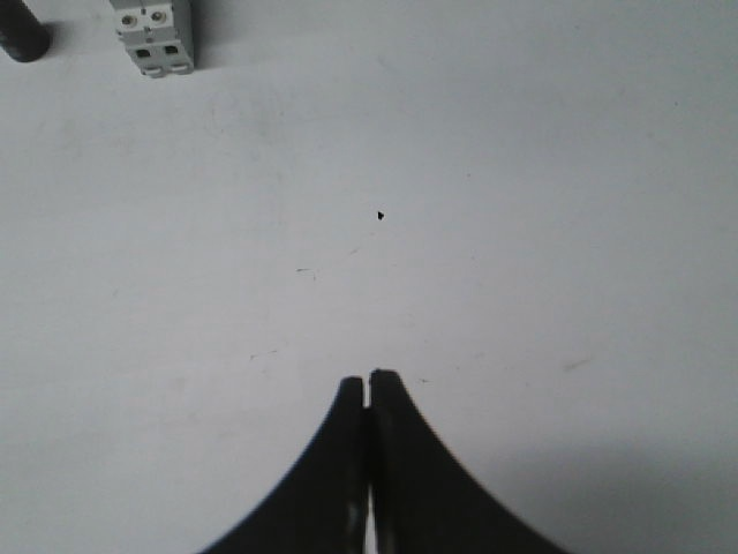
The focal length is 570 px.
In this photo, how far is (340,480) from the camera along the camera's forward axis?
7.6 centimetres

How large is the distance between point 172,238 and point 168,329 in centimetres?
5.6

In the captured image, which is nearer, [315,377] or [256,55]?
[315,377]

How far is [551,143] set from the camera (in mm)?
360

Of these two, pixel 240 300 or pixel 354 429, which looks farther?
pixel 240 300

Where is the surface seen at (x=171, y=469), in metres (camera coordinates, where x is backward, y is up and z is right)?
(-0.299, -0.107, -0.101)

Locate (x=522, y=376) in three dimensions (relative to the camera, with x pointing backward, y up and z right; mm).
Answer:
(-311, -62, 86)

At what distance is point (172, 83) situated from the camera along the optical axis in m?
0.379

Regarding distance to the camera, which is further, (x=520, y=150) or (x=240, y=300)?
(x=520, y=150)

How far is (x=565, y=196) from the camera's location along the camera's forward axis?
347 mm

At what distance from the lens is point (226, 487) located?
29.5cm

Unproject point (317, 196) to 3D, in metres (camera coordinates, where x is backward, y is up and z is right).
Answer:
(-0.350, 0.041, -0.029)

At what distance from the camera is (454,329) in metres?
0.321

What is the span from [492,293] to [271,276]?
12.9cm

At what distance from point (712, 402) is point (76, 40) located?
17.77 inches

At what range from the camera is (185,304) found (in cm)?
32.8

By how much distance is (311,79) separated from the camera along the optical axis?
37.9 centimetres

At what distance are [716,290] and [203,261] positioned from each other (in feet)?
0.972

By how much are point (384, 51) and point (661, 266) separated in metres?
0.221

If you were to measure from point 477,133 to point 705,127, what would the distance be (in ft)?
0.468

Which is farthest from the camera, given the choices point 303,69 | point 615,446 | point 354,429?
point 303,69

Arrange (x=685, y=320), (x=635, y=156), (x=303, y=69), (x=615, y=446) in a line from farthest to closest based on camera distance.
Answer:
(x=303, y=69), (x=635, y=156), (x=685, y=320), (x=615, y=446)

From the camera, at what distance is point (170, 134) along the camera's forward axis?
0.366m
